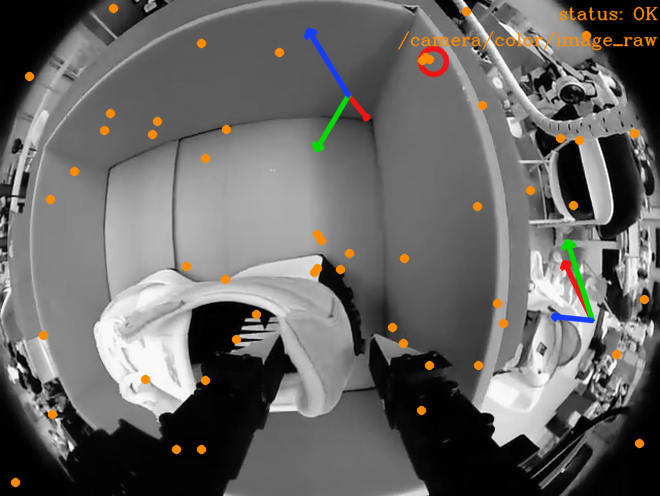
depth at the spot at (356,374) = 19.8 centimeters
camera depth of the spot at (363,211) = 19.3 centimeters
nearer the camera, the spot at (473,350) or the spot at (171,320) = the spot at (473,350)
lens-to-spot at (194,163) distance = 18.1 centimeters
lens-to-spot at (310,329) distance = 8.8 centimeters
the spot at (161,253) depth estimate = 18.3 centimeters
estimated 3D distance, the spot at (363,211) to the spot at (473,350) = 14.8 centimeters
